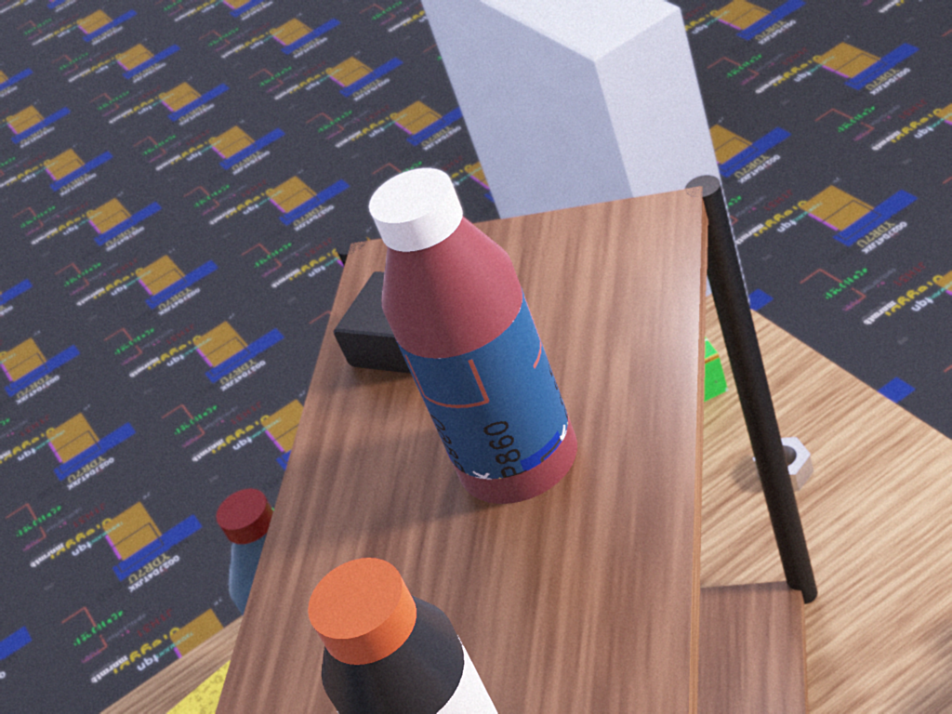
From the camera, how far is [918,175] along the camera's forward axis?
2455mm

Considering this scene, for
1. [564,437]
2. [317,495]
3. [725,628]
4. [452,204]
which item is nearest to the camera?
[452,204]

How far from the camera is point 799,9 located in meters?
2.926

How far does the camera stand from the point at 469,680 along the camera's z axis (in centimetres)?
46.8

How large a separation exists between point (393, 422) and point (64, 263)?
255.3 cm

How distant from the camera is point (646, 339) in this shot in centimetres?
63.6

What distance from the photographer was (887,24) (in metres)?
2.798

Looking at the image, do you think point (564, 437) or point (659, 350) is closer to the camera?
point (564, 437)

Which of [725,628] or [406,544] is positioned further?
[725,628]

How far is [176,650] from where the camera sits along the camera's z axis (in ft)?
7.143

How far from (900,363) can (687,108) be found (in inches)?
19.15

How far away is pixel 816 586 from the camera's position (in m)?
0.900

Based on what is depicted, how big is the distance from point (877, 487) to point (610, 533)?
43.3 centimetres

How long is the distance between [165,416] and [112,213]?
28.83 inches

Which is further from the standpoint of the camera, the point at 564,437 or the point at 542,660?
the point at 564,437

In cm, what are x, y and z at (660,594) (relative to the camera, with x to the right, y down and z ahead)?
(6.6, 8.6, 53.6)

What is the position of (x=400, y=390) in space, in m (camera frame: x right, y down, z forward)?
(-0.034, 0.015, 0.660)

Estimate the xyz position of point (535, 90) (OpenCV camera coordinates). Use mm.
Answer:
(88, -392, 2190)

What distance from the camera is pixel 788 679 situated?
33.36 inches

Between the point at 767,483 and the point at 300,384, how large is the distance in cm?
177.3

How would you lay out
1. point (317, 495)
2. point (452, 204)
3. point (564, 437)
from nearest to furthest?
point (452, 204) < point (564, 437) < point (317, 495)

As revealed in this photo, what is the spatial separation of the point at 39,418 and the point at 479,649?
2.292 m

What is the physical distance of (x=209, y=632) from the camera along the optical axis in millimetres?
2183
